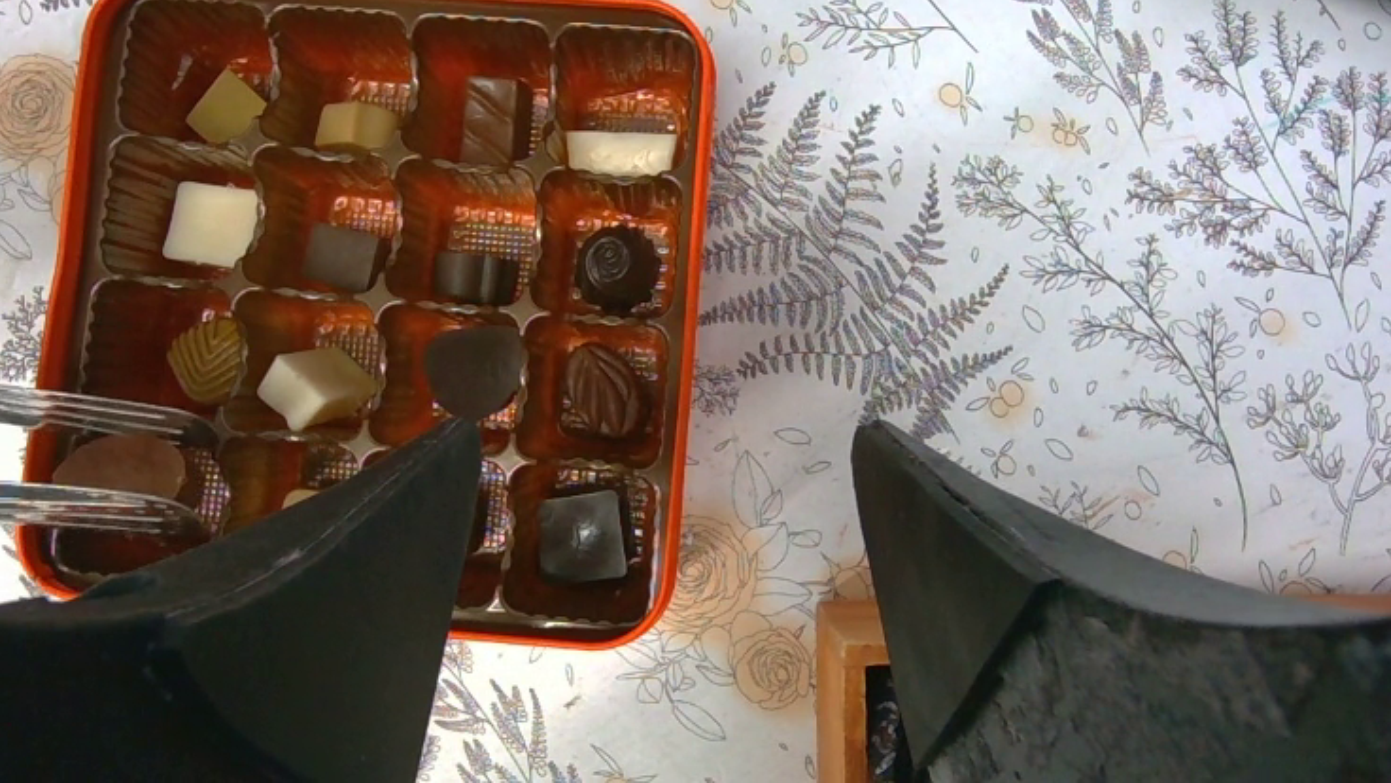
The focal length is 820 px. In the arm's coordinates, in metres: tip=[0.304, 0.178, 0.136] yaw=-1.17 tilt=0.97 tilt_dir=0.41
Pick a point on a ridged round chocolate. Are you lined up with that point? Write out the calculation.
Ridged round chocolate: pixel (618, 263)
Spot straight below the gripper: (673, 432)
Offset right in the picture ≈ -0.019 m
Offset up in the picture ≈ 0.053 m
Picture right, in the arm's axes = (cos(yaw), sin(yaw)) = (cos(-1.17), sin(-1.17)) = (0.390, -0.921)
Picture up, in the arm's axes = (-sin(yaw), cos(yaw)) = (0.921, 0.390)
Move = offset right · picture right + offset up · picture up = -0.019 · (0.390, -0.921) + 0.053 · (0.921, 0.390) = (0.041, 0.038) m
Target = tip + move = (0.304, 0.178) + (0.041, 0.038) = (0.345, 0.216) m
Length of the move = √(0.041² + 0.038²) = 0.056 m
Lined up (within 0.02 m)? 0.056 ≥ 0.02, so no
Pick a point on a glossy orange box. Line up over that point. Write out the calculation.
Glossy orange box: pixel (324, 40)
Spot straight below the gripper: (673, 432)
Offset right in the picture ≈ -0.110 m
Offset up in the picture ≈ 0.124 m
Picture right, in the arm's axes = (cos(yaw), sin(yaw)) = (cos(-1.17), sin(-1.17)) = (0.390, -0.921)
Picture up, in the arm's axes = (-sin(yaw), cos(yaw)) = (0.921, 0.390)
Move = offset right · picture right + offset up · picture up = -0.110 · (0.390, -0.921) + 0.124 · (0.921, 0.390) = (0.071, 0.150) m
Target = tip + move = (0.304, 0.178) + (0.071, 0.150) = (0.375, 0.328) m
Length of the move = √(0.071² + 0.150²) = 0.166 m
Lined up before the move (within 0.02 m)? 0.166 ≥ 0.02, so no
